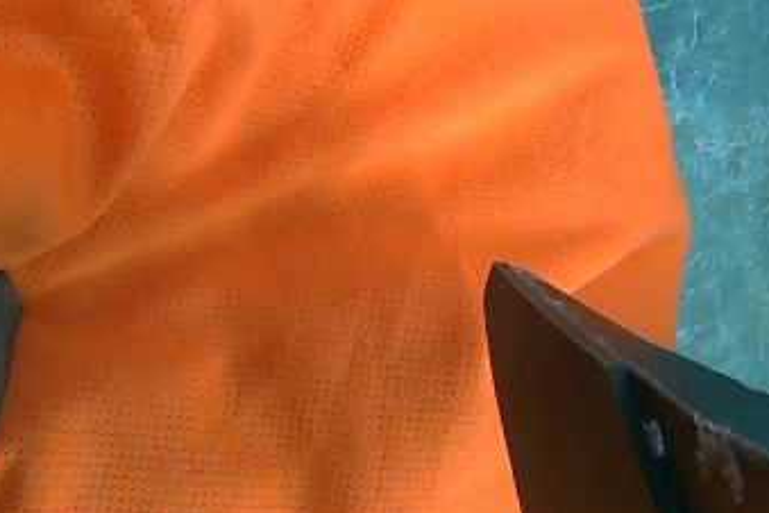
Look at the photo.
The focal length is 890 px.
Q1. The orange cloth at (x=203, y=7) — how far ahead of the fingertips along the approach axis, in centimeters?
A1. 2.3 cm more.

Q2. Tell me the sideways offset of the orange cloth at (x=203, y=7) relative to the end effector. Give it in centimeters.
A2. Estimate: 0.6 cm left.

